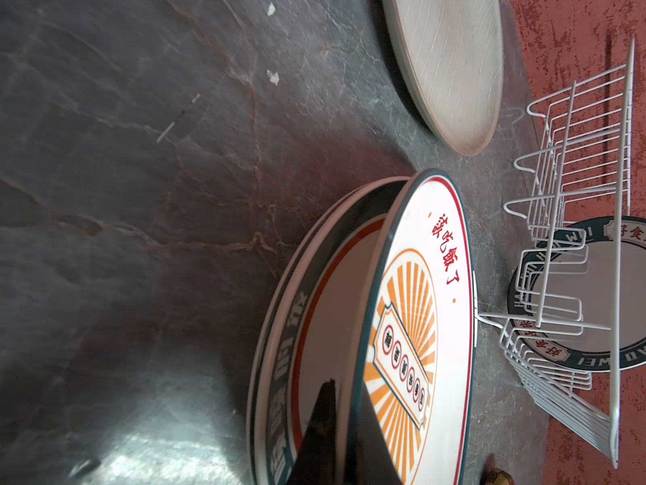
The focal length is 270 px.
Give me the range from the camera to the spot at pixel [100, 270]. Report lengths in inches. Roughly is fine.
about 4 in
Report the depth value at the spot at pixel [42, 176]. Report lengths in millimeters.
about 86 mm
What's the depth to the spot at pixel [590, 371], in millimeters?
about 251 mm
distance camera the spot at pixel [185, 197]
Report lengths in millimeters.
about 110 mm
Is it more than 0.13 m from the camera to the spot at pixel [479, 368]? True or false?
true
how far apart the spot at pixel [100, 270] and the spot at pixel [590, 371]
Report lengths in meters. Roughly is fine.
about 0.39 m
